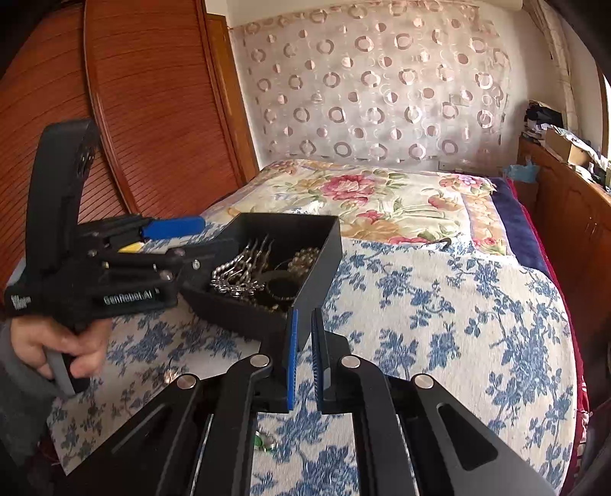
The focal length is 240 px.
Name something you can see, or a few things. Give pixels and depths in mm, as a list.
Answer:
- wooden sliding door (145, 103): 672 mm

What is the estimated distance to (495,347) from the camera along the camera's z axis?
143mm

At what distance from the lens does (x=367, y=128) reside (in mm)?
1710

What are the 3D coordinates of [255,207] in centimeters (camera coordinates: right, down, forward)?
(-21.7, -22.3, 101.4)

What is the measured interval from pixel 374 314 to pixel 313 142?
209.3 centimetres

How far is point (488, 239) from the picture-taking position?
64.3 cm

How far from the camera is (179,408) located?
5.2cm

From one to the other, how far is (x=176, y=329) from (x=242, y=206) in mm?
839

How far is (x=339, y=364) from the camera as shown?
0.078 m

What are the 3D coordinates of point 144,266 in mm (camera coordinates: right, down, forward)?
(-89, 5, 109)

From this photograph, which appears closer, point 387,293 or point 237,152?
point 387,293

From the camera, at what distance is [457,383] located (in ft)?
0.439

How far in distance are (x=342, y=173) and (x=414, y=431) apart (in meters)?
1.310

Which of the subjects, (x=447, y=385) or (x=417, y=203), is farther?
(x=417, y=203)

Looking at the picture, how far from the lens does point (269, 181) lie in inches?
47.41

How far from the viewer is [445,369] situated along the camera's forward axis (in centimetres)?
14.7

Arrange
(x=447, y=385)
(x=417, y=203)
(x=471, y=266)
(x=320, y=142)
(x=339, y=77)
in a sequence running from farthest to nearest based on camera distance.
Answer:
(x=320, y=142), (x=339, y=77), (x=417, y=203), (x=471, y=266), (x=447, y=385)

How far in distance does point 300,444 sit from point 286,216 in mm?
222
